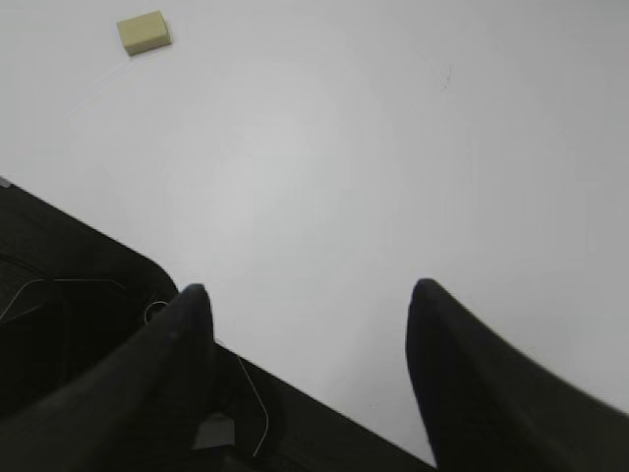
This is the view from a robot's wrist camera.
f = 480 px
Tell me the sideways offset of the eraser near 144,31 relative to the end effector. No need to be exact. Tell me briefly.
Around 11 cm left.
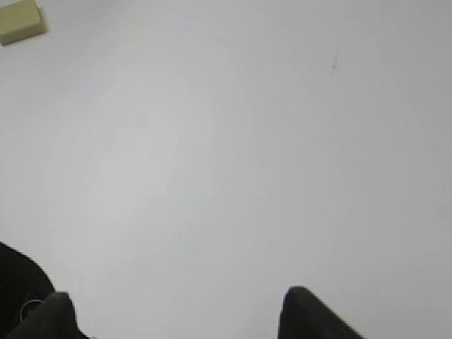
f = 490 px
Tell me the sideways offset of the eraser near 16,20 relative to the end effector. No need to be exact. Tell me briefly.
Around 10 cm left.
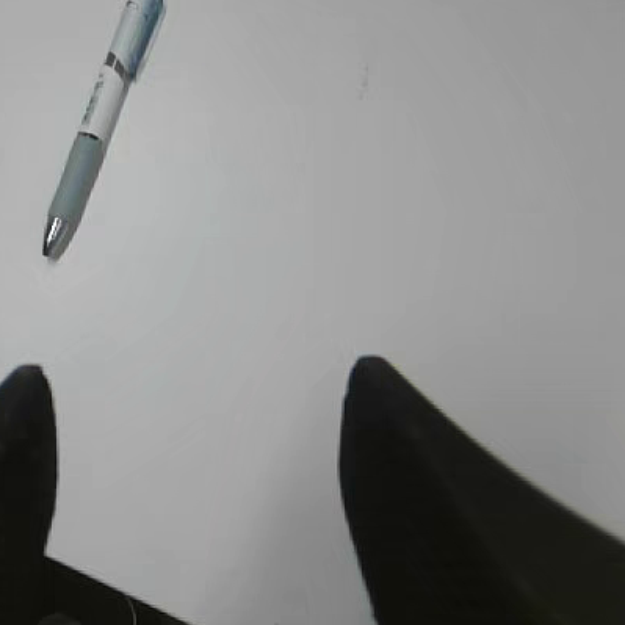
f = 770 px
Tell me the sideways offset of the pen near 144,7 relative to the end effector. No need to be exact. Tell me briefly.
Around 2 cm left.
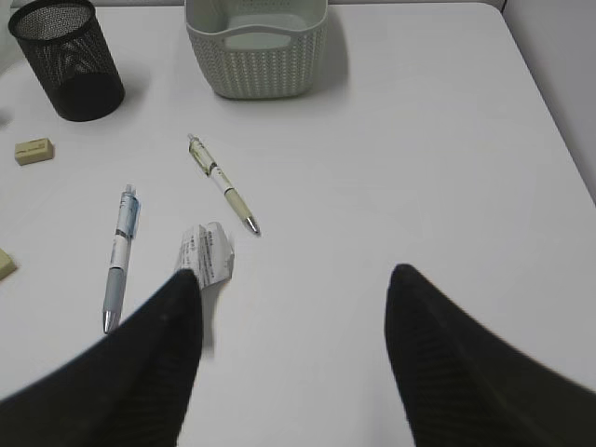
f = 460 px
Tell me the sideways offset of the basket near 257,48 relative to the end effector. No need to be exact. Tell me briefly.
Around 3 cm left.
